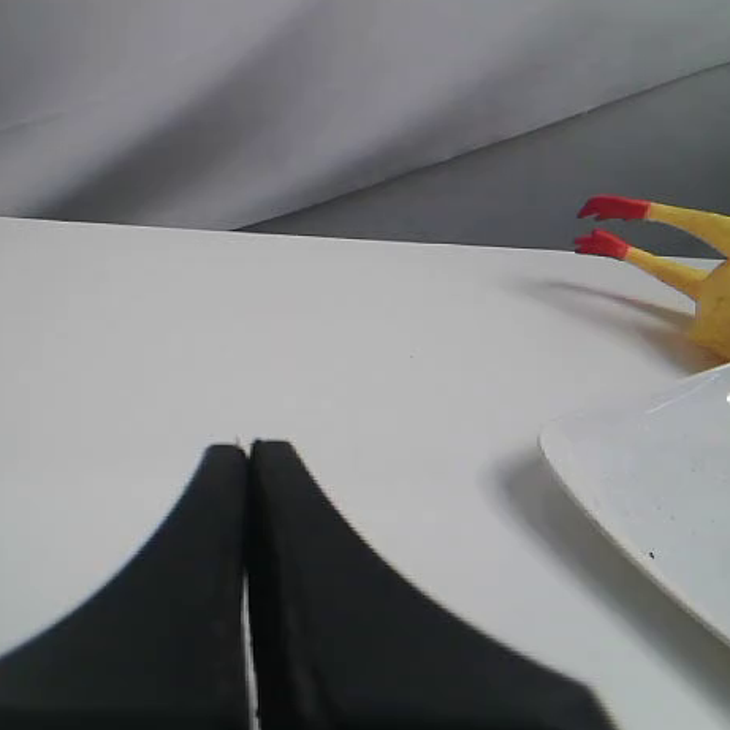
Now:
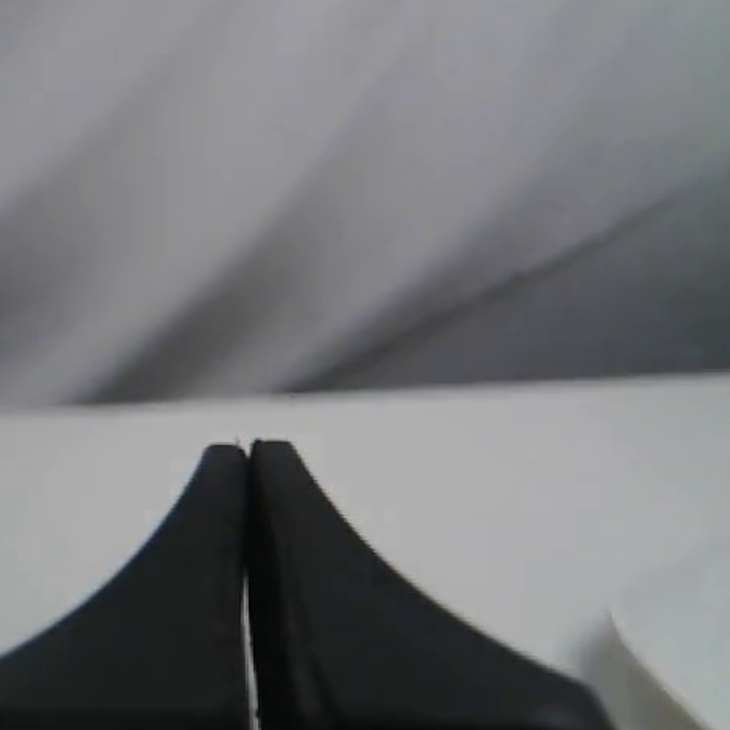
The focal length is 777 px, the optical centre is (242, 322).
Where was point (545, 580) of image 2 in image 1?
[481, 412]
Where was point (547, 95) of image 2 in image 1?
out of view
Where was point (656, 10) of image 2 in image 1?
out of view
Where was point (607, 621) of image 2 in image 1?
[535, 444]
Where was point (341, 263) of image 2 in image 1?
[317, 97]
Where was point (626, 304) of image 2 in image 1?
[595, 172]
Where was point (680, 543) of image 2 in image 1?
[613, 391]
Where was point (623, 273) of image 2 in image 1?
[599, 138]
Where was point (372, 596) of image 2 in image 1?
on the gripper
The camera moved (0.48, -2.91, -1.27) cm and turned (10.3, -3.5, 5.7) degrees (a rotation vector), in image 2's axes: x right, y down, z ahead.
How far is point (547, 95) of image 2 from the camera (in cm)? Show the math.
Match in image 1: out of view, so can't triangulate
Estimated depth ~ 76.4 cm
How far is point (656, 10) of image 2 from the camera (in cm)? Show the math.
Match in image 1: out of view, so can't triangulate
Estimated depth ~ 73.0 cm
